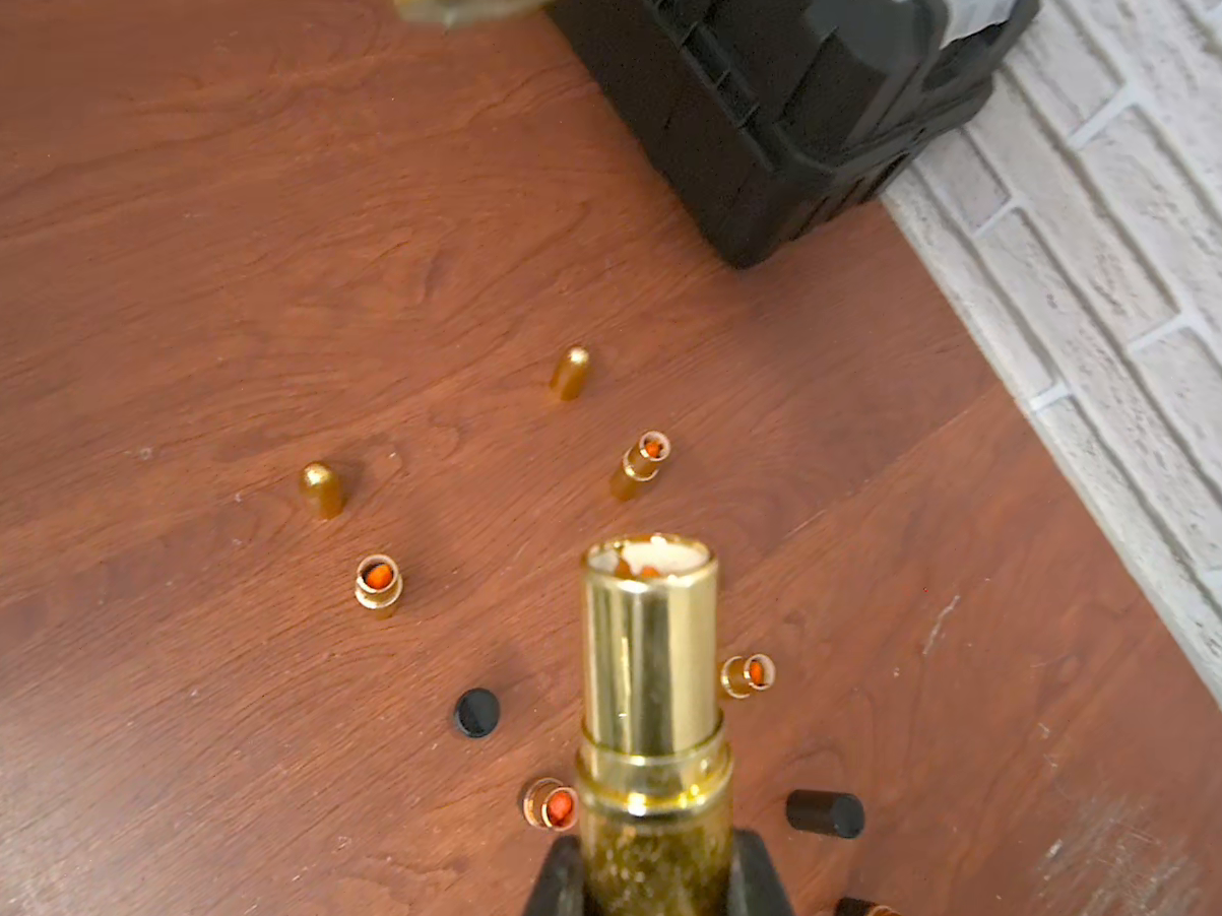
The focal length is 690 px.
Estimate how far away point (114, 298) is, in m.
0.345
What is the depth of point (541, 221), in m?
0.446
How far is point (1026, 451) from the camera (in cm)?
52.9
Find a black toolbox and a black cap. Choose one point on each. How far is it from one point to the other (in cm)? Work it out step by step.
Black toolbox: pixel (778, 79), depth: about 37.2 cm
Black cap: pixel (819, 811), depth: about 35.4 cm
Offset in the image plane: about 36.3 cm
Depth offset = 37.2 - 35.4 = 1.8 cm
Total distance = sqrt(offset in the image plane^2 + depth offset^2) = sqrt(36.3^2 + 1.8^2) = 36.3 cm
